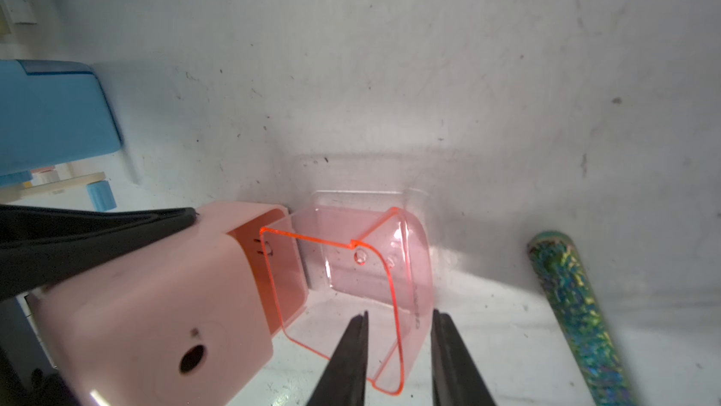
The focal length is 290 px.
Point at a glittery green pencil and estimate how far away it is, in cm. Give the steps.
Pixel: (579, 310)
Edge pixels: (566, 340), (605, 322)
Size in the image = √((605 − 566)² + (340 − 322)²) = 43 px
True size ≈ 1.4 cm
Depth = focal length × true size ÷ size in the image = 290 × 1.4 ÷ 43 = 9.4 cm
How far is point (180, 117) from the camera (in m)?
0.16
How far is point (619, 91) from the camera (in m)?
0.08
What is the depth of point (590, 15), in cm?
7.5
